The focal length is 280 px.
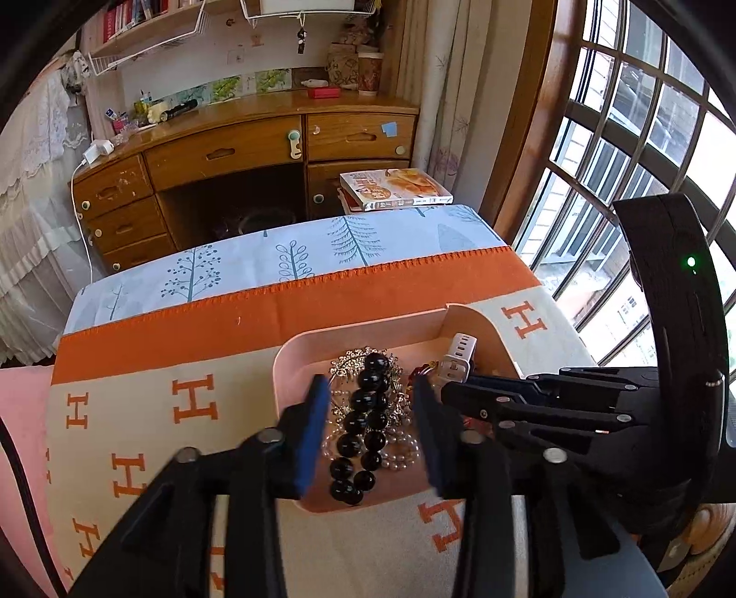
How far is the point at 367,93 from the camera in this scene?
2.514ft

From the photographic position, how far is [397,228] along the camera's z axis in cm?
36.9

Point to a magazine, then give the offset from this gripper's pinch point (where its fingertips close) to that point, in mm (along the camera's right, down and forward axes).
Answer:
[396, 188], offset (72, -335, 507)

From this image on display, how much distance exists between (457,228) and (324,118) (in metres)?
0.555

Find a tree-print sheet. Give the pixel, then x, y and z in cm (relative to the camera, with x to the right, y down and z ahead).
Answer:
(321,257), at (-5.2, -6.4, 32.5)

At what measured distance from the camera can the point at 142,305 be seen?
263 millimetres

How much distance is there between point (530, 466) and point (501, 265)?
1.048 ft

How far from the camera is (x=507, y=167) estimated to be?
62.0 centimetres

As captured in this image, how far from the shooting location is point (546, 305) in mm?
300

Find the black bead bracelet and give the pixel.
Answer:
(363, 422)

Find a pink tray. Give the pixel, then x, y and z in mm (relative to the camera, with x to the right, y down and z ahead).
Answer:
[294,353], at (-54, 32, 207)

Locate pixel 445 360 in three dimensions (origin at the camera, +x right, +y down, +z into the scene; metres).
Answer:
(0.052, 0.032, 0.180)

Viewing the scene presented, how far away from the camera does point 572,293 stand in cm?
132.9

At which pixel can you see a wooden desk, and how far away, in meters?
(258,143), 0.652 meters

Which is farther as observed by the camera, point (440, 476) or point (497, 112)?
point (497, 112)

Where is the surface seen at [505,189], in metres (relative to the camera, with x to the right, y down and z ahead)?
(0.382, -0.337, 0.657)

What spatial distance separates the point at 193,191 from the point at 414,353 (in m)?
1.030

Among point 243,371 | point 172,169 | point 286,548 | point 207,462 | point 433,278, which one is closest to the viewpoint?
point 207,462

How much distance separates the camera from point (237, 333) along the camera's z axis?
25.2 centimetres

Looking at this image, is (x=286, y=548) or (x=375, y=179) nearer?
(x=286, y=548)

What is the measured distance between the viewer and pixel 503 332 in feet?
0.891

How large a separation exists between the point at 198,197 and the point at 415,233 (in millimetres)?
979

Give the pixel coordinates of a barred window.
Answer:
(644, 137)
